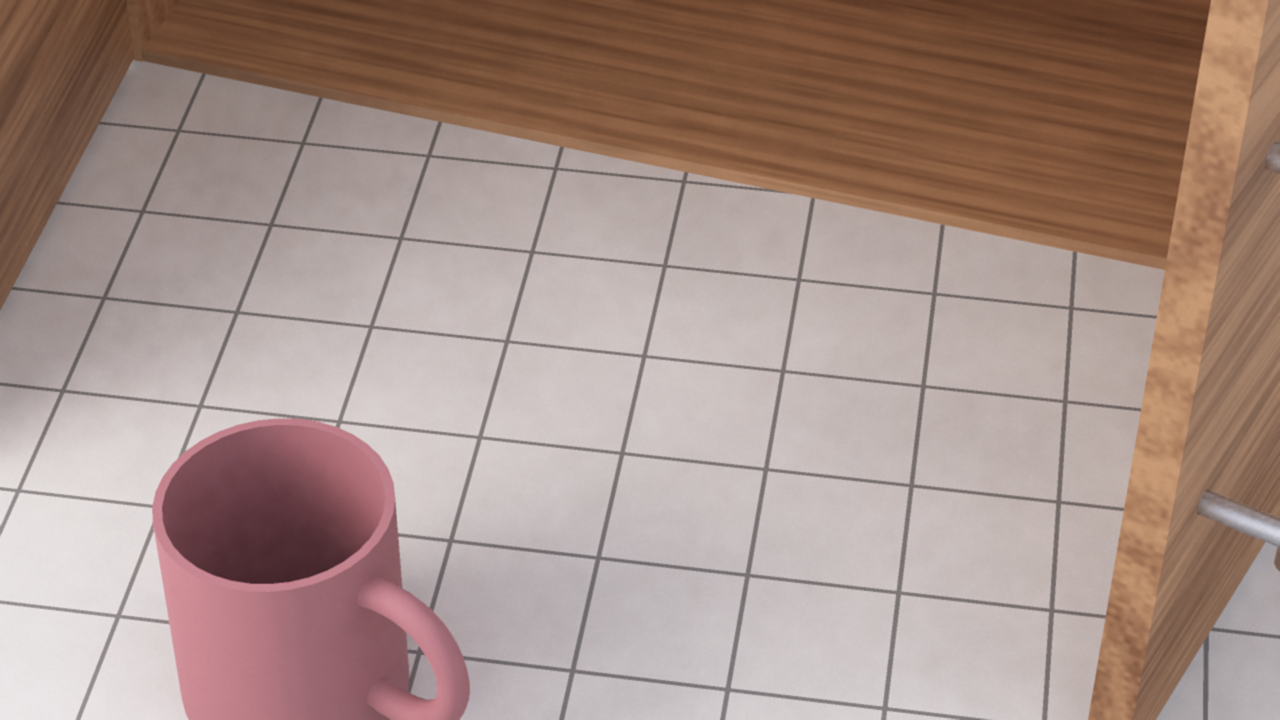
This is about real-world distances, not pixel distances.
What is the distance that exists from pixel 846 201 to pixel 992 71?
0.100 meters

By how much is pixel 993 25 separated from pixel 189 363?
1.205 ft

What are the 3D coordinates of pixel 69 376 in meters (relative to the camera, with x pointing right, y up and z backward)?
(-0.205, -0.006, -1.013)

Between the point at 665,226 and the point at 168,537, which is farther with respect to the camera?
the point at 665,226

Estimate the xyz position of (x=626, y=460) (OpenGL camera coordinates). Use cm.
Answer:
(-0.5, -3.5, -98.2)

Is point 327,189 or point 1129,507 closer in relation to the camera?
point 1129,507

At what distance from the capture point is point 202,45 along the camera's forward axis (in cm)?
115.0

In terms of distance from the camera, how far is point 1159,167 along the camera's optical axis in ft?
3.587

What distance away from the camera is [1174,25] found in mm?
1162

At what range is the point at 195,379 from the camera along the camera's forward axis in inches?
39.84

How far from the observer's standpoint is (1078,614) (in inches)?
36.62

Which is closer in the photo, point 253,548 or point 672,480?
point 253,548

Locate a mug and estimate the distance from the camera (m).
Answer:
(306,628), 0.839 m

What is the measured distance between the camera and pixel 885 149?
1101 millimetres

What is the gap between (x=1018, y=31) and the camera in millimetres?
1158

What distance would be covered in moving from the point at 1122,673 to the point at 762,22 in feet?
1.317

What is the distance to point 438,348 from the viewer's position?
3.361 ft
